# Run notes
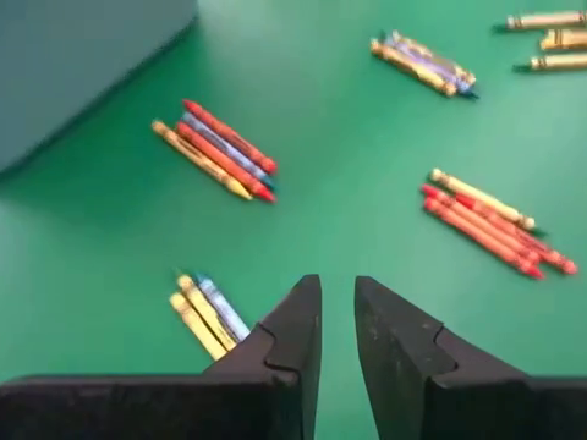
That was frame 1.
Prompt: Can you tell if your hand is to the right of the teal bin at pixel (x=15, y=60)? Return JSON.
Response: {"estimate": true}

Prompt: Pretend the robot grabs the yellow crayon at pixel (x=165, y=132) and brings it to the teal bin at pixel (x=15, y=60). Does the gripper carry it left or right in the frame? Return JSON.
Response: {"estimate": "left"}

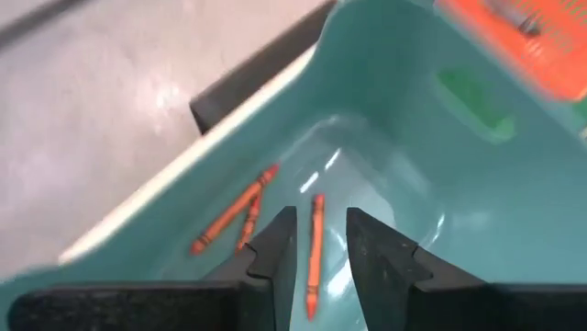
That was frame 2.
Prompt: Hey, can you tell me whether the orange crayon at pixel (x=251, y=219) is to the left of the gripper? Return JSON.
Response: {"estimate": true}

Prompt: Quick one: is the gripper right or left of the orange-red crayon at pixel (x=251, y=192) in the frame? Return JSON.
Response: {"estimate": "right"}

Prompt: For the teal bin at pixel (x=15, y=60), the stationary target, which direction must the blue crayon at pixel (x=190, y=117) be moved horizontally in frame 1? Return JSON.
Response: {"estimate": "left"}

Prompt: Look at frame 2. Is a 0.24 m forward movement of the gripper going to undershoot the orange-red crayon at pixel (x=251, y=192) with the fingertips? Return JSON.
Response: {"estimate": false}

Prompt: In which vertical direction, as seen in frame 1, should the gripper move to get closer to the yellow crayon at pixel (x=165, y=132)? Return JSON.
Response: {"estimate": "up"}

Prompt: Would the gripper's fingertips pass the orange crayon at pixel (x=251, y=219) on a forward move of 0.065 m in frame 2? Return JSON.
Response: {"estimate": false}

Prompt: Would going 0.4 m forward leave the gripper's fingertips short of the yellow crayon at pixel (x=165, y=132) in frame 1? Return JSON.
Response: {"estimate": false}

